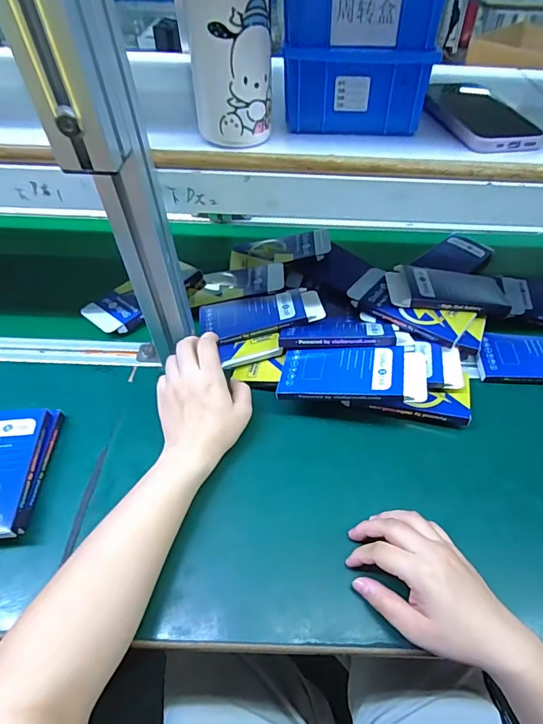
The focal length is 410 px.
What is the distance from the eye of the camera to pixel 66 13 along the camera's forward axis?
0.863 ft

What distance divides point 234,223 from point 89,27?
0.489 m

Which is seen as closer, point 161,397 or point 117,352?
point 161,397

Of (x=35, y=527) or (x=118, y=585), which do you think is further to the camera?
(x=35, y=527)

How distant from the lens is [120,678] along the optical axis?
67.1cm

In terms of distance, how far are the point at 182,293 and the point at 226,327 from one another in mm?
71

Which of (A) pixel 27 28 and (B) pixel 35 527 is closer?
(A) pixel 27 28

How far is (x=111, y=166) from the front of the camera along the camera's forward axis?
1.048 feet

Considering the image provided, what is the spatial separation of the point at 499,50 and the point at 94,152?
2076 millimetres

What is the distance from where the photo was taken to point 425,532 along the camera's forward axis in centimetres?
33.6

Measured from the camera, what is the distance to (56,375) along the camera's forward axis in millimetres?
526

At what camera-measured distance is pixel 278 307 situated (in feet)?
1.719

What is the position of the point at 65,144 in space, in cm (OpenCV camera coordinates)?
(-13.8, -14.5, 30.8)

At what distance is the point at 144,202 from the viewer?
380mm

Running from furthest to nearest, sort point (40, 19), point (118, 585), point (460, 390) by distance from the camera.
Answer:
point (460, 390) → point (118, 585) → point (40, 19)

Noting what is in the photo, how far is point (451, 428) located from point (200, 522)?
0.286 m

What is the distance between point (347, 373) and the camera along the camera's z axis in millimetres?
440

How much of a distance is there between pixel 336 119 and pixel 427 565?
40.1 centimetres

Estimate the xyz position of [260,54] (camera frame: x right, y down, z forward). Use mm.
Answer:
(-7, -237, 348)

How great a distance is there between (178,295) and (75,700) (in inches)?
14.06

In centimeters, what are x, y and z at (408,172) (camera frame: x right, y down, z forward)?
(12.1, -16.3, 36.8)

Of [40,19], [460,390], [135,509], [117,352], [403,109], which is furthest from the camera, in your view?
[117,352]

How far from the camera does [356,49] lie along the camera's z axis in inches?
14.27
